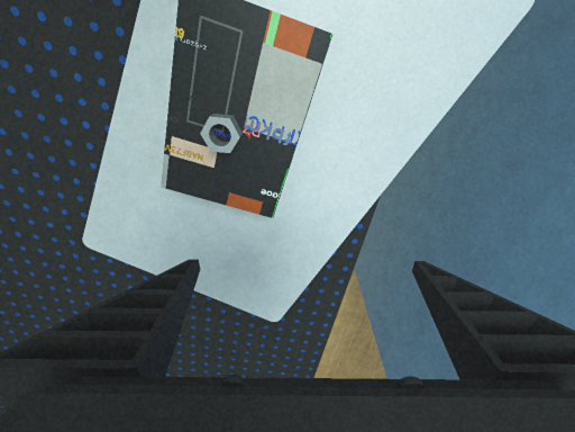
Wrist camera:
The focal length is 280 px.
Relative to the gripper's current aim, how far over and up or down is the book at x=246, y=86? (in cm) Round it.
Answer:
Slide 5 centimetres to the left and 4 centimetres up.
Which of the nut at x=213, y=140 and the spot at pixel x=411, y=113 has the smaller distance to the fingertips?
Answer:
I'd say the nut at x=213, y=140.
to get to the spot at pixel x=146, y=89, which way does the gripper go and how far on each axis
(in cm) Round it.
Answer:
That's 15 centimetres to the left, 3 centimetres up and 23 centimetres forward.
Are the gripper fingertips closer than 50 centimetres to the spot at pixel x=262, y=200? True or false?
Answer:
True.
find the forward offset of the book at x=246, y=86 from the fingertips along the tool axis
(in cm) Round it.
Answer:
That'd be 20 centimetres.
